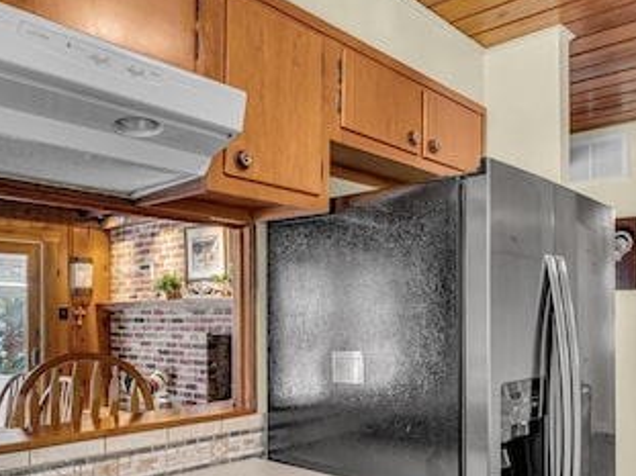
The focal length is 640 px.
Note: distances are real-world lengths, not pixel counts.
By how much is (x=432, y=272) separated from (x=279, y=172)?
1.51ft

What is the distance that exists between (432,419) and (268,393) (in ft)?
2.06

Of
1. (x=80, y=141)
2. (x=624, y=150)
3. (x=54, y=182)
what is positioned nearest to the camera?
(x=80, y=141)

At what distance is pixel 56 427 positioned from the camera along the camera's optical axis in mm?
1650

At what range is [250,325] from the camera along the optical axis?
1969 millimetres

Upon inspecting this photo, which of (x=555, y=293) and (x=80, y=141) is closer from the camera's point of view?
(x=80, y=141)

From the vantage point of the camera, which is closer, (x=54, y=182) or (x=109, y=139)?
(x=109, y=139)

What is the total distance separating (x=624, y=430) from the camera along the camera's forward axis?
3.19m

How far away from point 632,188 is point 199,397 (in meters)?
3.12

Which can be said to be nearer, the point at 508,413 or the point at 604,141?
the point at 508,413

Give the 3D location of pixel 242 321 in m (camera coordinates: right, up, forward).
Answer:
(-0.22, -0.26, 1.97)

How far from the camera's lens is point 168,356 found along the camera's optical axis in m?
4.66

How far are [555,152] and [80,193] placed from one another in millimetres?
1612

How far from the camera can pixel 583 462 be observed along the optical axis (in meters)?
1.74

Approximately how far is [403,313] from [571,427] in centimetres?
55

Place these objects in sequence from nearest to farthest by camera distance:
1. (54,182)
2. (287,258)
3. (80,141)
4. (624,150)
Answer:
1. (80,141)
2. (54,182)
3. (287,258)
4. (624,150)

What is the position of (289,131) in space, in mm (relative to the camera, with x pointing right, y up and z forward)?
(-65, 265, 1685)

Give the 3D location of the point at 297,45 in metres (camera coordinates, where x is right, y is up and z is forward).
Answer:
(-0.04, 0.49, 1.74)

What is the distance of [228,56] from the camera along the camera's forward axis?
159 cm

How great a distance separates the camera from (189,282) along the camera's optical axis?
439cm

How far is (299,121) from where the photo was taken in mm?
1713

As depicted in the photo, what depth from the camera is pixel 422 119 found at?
2140mm

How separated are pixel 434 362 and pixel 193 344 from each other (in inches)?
126
